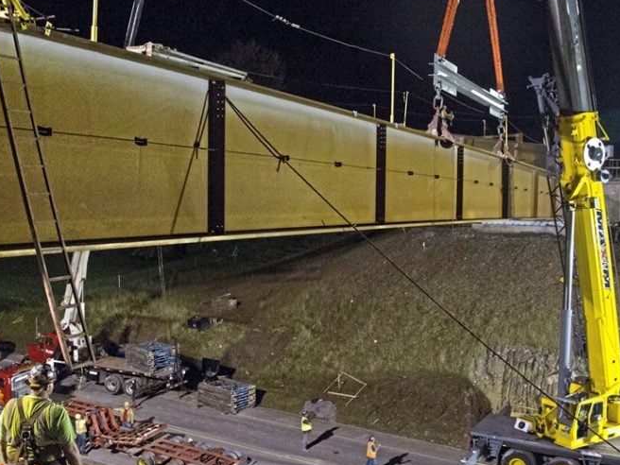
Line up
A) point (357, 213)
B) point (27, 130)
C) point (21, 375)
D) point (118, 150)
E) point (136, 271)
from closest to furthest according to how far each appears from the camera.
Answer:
point (27, 130) → point (118, 150) → point (357, 213) → point (21, 375) → point (136, 271)

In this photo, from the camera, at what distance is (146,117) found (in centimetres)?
638

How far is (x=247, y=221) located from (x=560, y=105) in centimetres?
892

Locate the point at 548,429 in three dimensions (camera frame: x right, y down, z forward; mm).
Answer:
(6218, 5148, 16170)

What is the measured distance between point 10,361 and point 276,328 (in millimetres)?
12082

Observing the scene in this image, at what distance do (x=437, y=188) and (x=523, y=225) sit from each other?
69.0ft

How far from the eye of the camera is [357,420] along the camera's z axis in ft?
71.1

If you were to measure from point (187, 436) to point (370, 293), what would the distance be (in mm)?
11906

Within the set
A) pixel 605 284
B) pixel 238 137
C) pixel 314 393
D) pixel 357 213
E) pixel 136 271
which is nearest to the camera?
pixel 238 137

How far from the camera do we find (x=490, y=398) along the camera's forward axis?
22.2 meters

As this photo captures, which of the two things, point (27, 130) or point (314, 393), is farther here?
point (314, 393)

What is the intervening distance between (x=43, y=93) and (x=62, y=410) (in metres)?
2.99

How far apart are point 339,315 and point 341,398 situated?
213 inches

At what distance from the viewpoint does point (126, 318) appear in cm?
3136

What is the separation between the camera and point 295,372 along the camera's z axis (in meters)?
25.2

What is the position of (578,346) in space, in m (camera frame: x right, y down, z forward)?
(6.90, 2.93, 15.99)

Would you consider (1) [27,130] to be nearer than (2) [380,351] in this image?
Yes

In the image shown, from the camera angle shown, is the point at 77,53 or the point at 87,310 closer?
the point at 77,53

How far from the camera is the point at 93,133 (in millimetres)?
5854

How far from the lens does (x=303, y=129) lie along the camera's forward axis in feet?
28.4

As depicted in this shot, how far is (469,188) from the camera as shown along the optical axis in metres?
14.3

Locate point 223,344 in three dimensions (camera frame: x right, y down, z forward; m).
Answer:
(-3.98, 5.15, 27.97)

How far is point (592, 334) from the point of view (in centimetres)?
1485
